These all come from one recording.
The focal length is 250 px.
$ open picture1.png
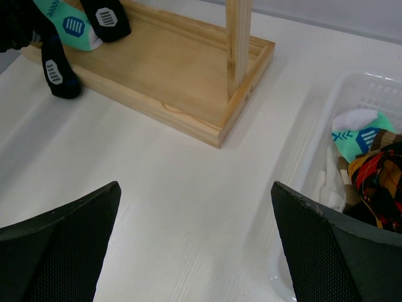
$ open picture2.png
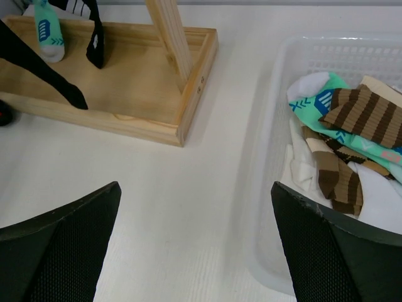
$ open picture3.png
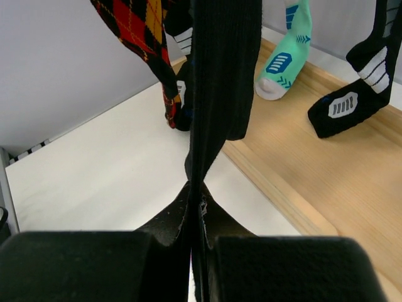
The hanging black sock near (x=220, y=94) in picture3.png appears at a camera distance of 10.4cm.
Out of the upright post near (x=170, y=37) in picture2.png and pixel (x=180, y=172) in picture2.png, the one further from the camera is pixel (x=180, y=172) in picture2.png.
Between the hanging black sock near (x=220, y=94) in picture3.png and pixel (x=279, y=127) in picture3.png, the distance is 36.3cm.
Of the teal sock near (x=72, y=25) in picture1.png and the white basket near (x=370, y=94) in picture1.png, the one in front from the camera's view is the white basket.
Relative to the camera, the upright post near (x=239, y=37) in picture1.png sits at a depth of 34.5cm.
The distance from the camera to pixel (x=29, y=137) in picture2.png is 51.2cm.
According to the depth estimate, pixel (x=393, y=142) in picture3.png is 38.7cm from the camera.
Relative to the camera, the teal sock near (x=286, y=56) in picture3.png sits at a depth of 45.5cm.
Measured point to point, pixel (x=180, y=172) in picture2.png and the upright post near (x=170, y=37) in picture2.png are 20.8cm apart.
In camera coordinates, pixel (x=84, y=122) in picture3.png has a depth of 57.4cm.
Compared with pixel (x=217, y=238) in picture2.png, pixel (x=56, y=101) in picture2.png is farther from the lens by 17.1cm.
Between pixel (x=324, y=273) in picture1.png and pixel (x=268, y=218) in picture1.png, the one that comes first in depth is pixel (x=324, y=273) in picture1.png.
